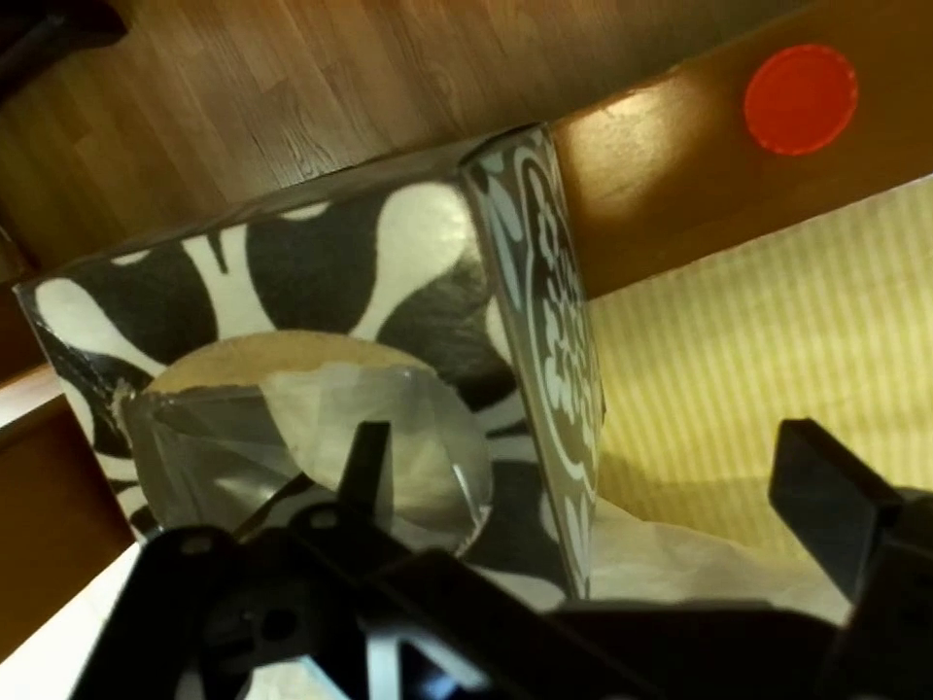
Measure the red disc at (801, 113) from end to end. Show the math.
Physical size ≈ 3.2 cm
Edges: (801, 45), (801, 154)
Size in pixels = 154 - 45 = 109 px
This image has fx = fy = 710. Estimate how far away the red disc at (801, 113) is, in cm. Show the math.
Depth = focal length * physical size / size in pixels = 710 * 3.2 / 109 = 20.8 cm
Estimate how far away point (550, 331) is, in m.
0.17
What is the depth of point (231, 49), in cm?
119.8
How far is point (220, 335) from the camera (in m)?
0.15
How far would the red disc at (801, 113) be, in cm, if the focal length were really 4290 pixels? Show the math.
Depth = focal length * physical size / size in pixels = 4290 * 3.2 / 109 = 125.9 cm
